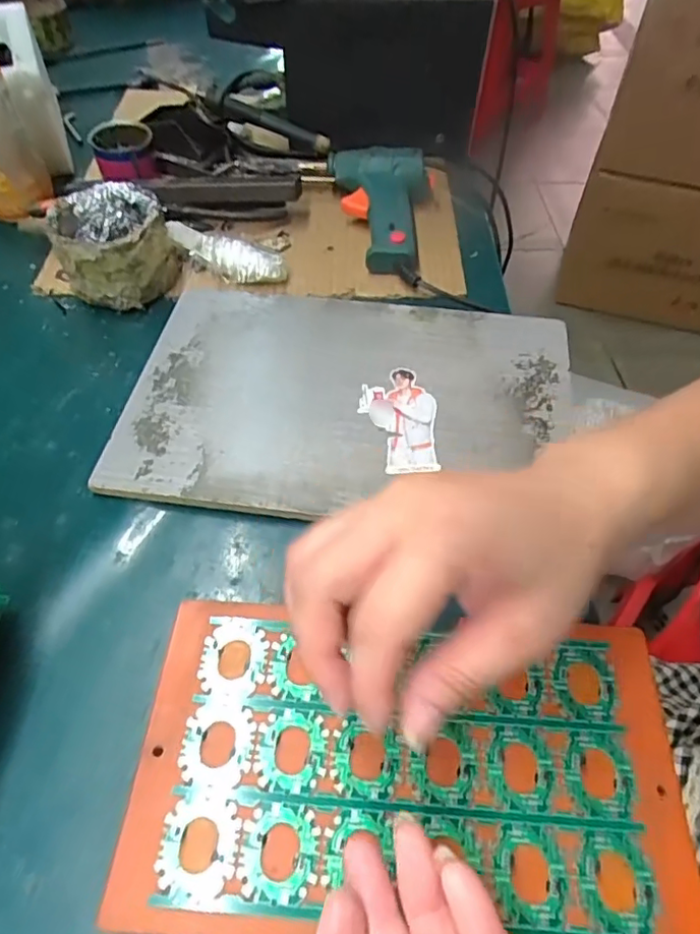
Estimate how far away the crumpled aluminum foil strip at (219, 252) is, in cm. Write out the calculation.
Edge pixels: (168, 236), (287, 272)
Actual span ≈ 10.3 cm
Apparent span = sqrt((287 - 168)^2 + (272 - 236)^2) = 124 px
Focal length ≈ 600 px
Distance from the camera = focal length * actual span / apparent span = 600 * 10.3 / 124 = 49.8 cm
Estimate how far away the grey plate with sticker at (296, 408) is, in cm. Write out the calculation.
Edge pixels: (130, 393), (559, 432)
Actual span ≈ 29.8 cm
Apparent span = sqrt((559 - 130)^2 + (432 - 393)^2) = 431 px
Distance from the camera = focal length * actual span / apparent span = 600 * 29.8 / 431 = 41.5 cm
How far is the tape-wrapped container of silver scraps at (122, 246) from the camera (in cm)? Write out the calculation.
Edge pixels: (90, 186), (143, 308)
Actual span ≈ 10.4 cm
Apparent span = sqrt((143 - 90)^2 + (308 - 186)^2) = 133 px
Distance from the camera = focal length * actual span / apparent span = 600 * 10.4 / 133 = 46.9 cm
